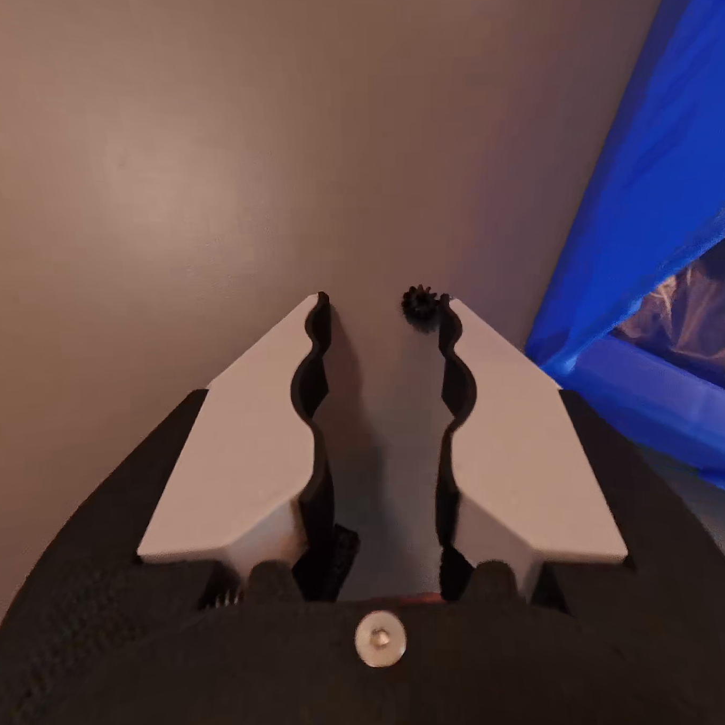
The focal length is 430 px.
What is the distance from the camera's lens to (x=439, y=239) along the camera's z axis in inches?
6.36

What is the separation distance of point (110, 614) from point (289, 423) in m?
0.038

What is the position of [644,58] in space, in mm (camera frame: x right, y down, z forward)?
(119, -127, 166)

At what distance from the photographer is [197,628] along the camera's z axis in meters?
0.053

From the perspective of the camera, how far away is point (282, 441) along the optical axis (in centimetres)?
8.1

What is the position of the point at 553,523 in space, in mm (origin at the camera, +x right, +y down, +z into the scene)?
(30, 25, 66)

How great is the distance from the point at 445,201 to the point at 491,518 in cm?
13.2

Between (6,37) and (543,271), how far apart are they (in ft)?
0.735

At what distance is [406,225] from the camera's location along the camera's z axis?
16.2cm

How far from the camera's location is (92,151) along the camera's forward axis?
16.0 cm

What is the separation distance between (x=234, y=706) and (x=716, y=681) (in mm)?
54

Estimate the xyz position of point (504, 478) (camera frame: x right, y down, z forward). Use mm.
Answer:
(25, 20, 73)

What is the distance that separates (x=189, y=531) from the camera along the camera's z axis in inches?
2.66

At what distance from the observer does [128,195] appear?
15.9 cm

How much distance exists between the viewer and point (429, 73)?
17.3 centimetres

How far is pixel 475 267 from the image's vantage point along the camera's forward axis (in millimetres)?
160
